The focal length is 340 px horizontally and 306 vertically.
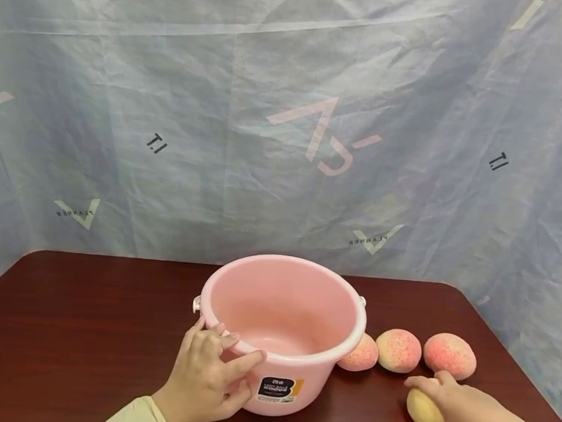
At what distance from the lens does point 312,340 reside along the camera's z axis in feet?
1.91

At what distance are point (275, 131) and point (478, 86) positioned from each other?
0.34 m

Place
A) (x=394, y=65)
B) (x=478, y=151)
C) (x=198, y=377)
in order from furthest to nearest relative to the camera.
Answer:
1. (x=478, y=151)
2. (x=394, y=65)
3. (x=198, y=377)

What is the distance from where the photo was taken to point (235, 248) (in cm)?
74.7

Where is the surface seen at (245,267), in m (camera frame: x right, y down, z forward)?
(-0.054, 0.096, 0.520)

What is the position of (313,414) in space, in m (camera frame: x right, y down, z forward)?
(0.047, 0.327, 0.483)

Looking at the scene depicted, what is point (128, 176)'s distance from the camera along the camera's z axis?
0.63 metres

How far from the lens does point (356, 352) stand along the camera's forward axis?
523mm

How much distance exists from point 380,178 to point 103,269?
0.63 metres

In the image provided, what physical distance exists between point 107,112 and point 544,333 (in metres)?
0.85

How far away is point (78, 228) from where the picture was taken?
28.62 inches

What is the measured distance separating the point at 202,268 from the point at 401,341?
0.46m

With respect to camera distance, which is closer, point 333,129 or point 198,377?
point 198,377

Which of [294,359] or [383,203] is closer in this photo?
[294,359]

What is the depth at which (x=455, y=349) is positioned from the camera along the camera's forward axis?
0.55 meters

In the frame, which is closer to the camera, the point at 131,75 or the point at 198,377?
the point at 198,377

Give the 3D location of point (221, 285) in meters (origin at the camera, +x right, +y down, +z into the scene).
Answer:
(-0.094, 0.129, 0.524)

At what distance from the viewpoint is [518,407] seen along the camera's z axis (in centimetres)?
55.2

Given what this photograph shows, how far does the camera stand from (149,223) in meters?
0.69

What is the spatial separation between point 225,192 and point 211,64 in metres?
0.24

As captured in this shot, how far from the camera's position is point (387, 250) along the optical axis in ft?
2.56

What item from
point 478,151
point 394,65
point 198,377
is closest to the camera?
point 198,377

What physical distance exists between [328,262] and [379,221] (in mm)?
148
